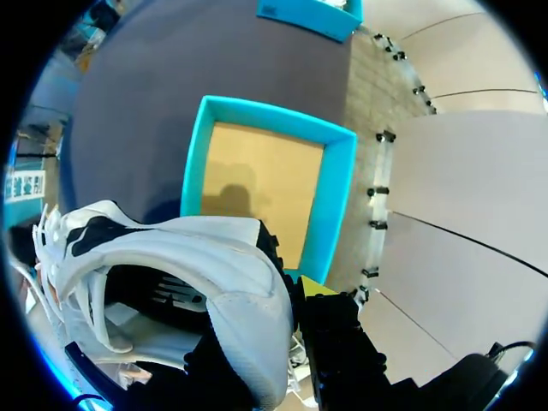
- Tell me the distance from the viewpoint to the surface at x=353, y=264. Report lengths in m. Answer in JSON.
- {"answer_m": 1.593}
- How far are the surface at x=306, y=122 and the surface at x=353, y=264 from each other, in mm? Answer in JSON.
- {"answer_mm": 1573}
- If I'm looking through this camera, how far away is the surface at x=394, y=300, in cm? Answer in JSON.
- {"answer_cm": 128.7}
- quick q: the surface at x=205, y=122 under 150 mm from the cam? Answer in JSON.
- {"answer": false}
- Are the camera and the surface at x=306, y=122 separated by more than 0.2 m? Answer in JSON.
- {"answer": true}
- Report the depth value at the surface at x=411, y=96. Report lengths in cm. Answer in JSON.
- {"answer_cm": 141.2}
